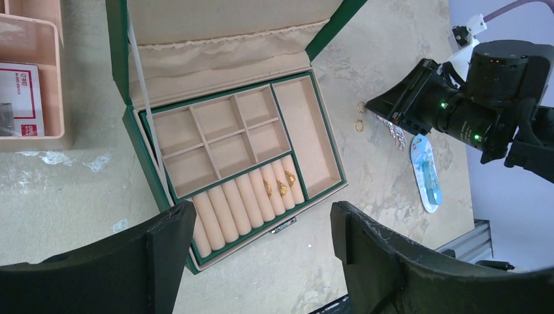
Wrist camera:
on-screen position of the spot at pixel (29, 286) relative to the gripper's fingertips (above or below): Below.
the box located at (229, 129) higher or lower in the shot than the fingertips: Higher.
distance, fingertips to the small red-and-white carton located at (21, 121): 23.9 cm.
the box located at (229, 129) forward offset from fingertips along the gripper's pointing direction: 15.6 cm.
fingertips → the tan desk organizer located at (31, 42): 22.9 cm.
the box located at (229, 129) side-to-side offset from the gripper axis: Left: 5.0 cm.
